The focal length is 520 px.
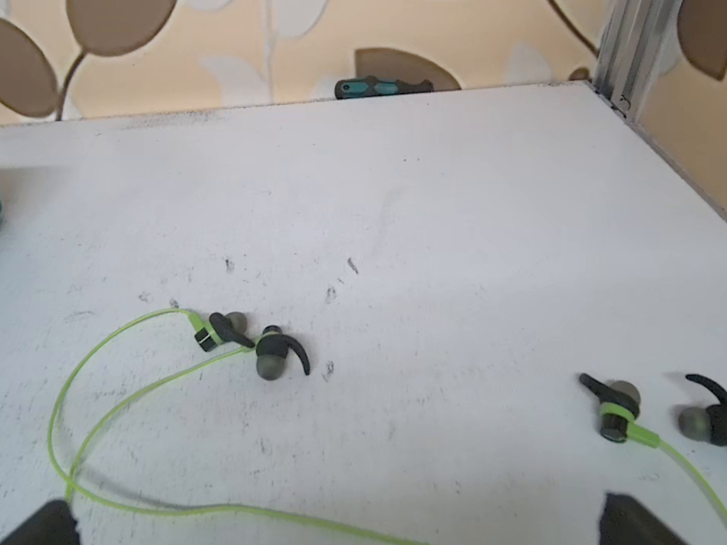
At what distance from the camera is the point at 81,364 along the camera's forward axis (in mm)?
245

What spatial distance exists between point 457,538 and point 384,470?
3.4 cm

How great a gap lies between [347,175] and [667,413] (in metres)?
0.23

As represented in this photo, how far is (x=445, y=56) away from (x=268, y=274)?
0.30m

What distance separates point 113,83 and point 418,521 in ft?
1.37

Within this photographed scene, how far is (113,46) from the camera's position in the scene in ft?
1.36

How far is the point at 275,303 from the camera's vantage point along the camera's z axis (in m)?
0.28

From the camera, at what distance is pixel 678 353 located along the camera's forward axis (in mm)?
258

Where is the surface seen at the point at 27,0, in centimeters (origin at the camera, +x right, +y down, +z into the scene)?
(-27.0, -20.4, 38.1)

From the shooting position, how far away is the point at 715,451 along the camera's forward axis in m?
0.22

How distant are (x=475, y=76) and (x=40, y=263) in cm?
40.1

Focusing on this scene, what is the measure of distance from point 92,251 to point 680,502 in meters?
0.31

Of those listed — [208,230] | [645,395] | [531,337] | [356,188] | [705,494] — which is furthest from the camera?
[356,188]

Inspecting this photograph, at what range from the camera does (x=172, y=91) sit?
45.1 cm

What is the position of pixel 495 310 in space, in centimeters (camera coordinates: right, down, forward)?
(6.7, 1.7, 27.4)

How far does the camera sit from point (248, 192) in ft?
1.15

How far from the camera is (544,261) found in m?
0.30

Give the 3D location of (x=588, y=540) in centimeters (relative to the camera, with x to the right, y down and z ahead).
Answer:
(7.9, 8.8, 19.7)

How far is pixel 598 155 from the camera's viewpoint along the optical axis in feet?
1.23

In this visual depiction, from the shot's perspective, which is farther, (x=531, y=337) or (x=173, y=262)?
(x=173, y=262)

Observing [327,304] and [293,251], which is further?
[293,251]

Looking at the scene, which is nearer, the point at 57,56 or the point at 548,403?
the point at 548,403

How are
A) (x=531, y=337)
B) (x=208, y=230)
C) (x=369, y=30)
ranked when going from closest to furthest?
(x=531, y=337) → (x=208, y=230) → (x=369, y=30)
